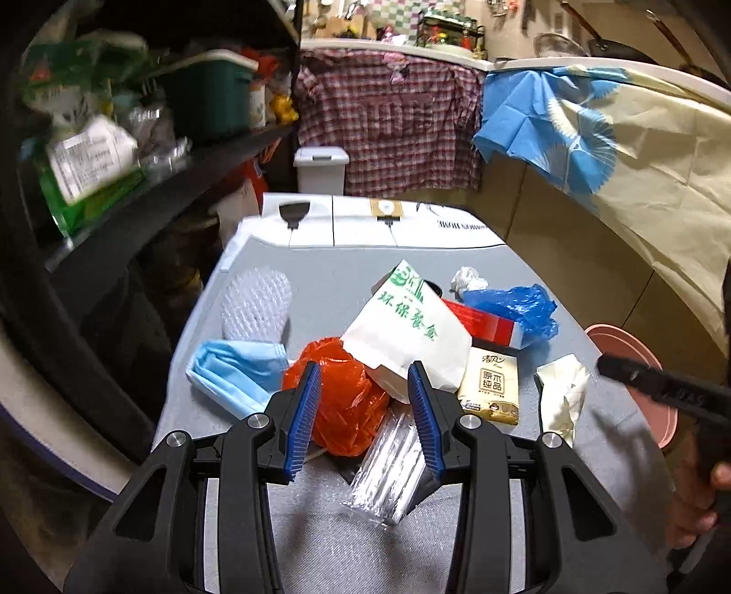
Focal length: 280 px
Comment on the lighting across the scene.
The table is evenly lit, while the shelves on the left are in shadow.
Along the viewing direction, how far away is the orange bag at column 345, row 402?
151 mm.
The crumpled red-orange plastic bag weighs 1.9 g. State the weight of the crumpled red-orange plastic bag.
1.9 g
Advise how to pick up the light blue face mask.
Pinch a fold of the soft fabric gently and lift it straight up.
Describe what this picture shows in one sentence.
A two-jawed gripper with blue pads is held over a cloth-covered table scattered with crumpled plastic bags, packaging, a face mask and other litter, in a cluttered room.
